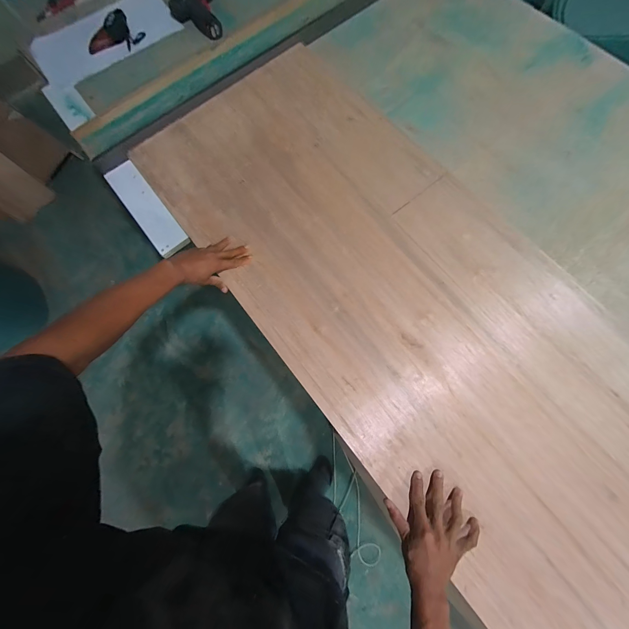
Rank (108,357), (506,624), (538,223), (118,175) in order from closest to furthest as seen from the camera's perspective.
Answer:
(506,624)
(538,223)
(118,175)
(108,357)

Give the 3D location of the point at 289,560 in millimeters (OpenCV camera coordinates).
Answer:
(-48, 461, 512)

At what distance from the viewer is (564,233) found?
640 millimetres

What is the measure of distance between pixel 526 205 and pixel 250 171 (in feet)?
2.24

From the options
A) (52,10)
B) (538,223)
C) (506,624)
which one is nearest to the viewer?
(506,624)

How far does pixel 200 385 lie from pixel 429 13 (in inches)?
66.75

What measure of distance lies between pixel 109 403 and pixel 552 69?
2109 millimetres

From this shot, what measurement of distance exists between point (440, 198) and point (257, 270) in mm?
473

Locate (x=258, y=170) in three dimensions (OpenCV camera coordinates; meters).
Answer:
(-0.144, -0.369, 0.701)

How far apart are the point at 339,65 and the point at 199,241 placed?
65.3 centimetres

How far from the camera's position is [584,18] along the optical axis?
132.8 centimetres

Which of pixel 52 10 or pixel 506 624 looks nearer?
pixel 506 624

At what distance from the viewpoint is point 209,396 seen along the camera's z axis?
54.01 inches

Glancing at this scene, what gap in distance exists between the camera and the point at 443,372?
22.08 inches

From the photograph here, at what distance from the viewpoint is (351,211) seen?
0.66 meters

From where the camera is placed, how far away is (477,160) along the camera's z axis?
0.69m

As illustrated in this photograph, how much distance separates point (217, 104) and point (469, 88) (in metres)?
0.70

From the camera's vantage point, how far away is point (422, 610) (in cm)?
41.2

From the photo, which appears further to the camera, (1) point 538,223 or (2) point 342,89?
(2) point 342,89

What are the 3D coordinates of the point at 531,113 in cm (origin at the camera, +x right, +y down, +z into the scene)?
(59.6, -55.1, 74.9)

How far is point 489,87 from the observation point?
0.77m

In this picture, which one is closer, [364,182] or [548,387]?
[548,387]

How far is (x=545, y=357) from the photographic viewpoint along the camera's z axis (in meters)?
0.56
